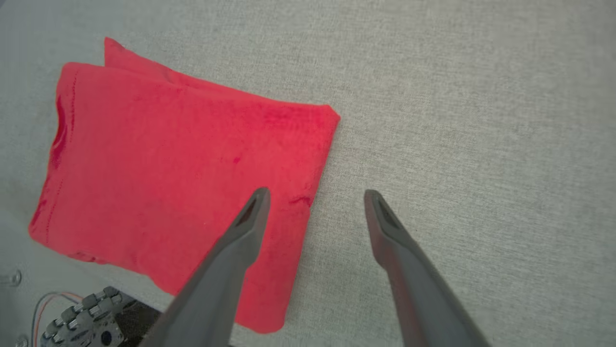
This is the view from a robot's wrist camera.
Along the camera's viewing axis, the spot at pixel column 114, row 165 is 18.3cm out.
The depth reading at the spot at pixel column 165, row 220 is 17.2cm.
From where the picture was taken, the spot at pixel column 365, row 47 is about 18.8cm away.
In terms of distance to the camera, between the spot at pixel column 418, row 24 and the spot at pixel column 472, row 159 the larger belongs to the spot at pixel column 418, row 24.
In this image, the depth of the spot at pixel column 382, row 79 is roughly 17.9cm.
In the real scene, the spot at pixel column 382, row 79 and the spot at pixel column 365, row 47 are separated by 3.2cm, point to point.
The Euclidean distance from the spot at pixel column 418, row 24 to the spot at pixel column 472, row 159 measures 11.5cm.
